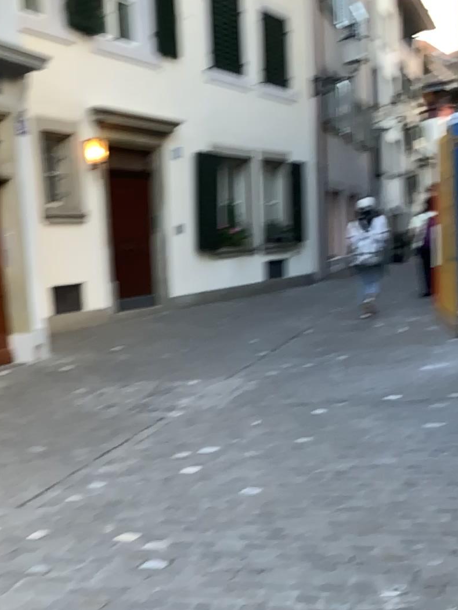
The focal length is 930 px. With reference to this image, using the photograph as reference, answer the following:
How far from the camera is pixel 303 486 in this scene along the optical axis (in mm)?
4483

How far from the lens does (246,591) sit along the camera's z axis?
322cm

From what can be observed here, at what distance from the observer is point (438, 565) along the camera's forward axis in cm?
333

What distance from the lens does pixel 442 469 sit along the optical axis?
4.58 m

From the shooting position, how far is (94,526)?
13.5 ft

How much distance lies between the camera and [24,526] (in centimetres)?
418
